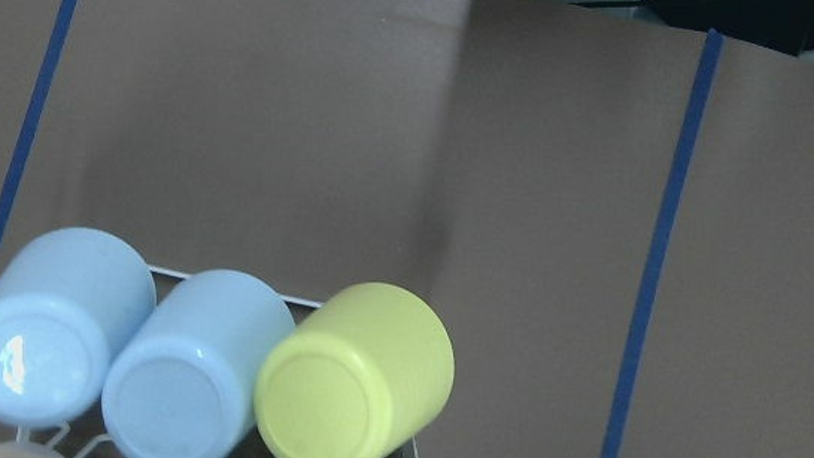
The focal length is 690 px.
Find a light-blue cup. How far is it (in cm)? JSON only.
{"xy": [179, 387], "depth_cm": 26.4}
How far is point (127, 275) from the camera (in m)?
0.309
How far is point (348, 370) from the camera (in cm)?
25.8
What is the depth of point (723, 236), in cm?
41.5
